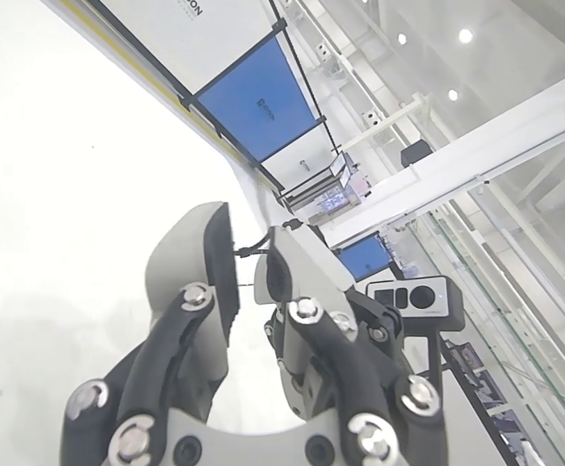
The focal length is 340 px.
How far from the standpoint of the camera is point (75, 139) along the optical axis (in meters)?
0.28

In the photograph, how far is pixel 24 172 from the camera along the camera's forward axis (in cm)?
21.5

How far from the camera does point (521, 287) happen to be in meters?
4.82

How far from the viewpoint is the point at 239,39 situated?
88.90 inches

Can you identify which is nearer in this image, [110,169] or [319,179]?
[110,169]

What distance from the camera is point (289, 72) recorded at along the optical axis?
2723 millimetres

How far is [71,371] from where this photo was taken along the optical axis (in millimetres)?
181

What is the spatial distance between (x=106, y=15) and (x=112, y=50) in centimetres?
19.5

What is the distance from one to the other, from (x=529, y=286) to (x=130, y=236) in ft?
18.87

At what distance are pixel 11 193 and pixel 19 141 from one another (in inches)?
2.08

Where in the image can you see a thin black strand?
(245, 254)

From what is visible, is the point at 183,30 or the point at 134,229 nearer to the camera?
the point at 134,229

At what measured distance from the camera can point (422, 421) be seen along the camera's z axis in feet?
0.24

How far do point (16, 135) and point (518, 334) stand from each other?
5.96 metres

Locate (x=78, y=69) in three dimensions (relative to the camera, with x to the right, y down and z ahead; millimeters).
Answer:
(-239, -191, 342)

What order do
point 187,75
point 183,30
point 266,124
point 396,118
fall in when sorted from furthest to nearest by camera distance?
point 396,118
point 266,124
point 187,75
point 183,30

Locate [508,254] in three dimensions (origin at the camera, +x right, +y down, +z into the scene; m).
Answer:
(3.246, 0.297, 4.919)

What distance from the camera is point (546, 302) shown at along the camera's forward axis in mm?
4603
